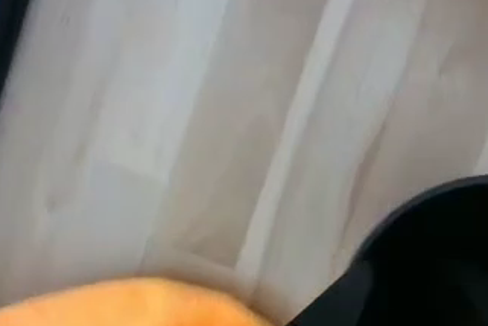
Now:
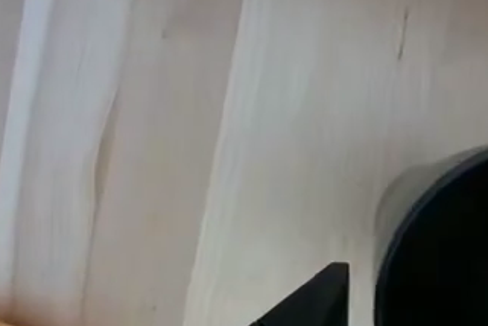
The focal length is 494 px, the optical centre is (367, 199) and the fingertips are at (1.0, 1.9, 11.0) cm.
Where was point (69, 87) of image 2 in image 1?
[345, 104]
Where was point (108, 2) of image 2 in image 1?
[394, 34]
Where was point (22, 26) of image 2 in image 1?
[313, 44]
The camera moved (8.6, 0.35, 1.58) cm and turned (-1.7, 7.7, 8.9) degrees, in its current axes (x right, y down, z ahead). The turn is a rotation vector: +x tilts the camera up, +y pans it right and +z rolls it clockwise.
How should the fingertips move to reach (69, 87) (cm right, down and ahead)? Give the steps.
In image 1: (345, 104)
Lens distortion: small
Without the rotation = (345, 104) rotated by (1.7, -7.7, -8.9) degrees = (262, 97)
Parallax in x = 262 - 69 = 193 px
Pixels from centre = 262 - 367 = -105 px
Depth = (focal length × move right - pixels from centre × move ahead) / parallax = (494 × 8.6 - (-105) × 1.58) / 193 = (4248.4 - (-165.9)) / 193 = 4414.3 / 193 = 22.9 cm
Right of the camera ≈ -14.0 cm
Down from the camera ≈ -5.2 cm
Offset = (right, down, depth) - fingertips = (-14.0, -5.2, 22.9) - (1.0, 1.9, 11.0) = (-15.0, -7.1, 11.9) cm
Between the fingers? no
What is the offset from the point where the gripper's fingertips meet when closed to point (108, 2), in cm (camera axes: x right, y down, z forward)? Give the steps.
In image 1: (394, 34)
Lens distortion: small
Without the rotation = (394, 34) rotated by (1.7, -7.7, -8.9) degrees = (300, 20)
Parallax in x = 300 - 108 = 192 px
Pixels from centre = 300 - 367 = -67 px
Depth = (focal length × move right - pixels from centre × move ahead) / parallax = (494 × 8.6 - (-67) × 1.58) / 192 = (4248.4 - (-105.86)) / 192 = 4354.26 / 192 = 22.7 cm
Right of the camera ≈ -12.1 cm
Down from the camera ≈ -9.1 cm
Offset = (right, down, depth) - fingertips = (-12.1, -9.1, 22.7) - (1.0, 1.9, 11.0) = (-13.1, -11.0, 11.7) cm
Between the fingers? no
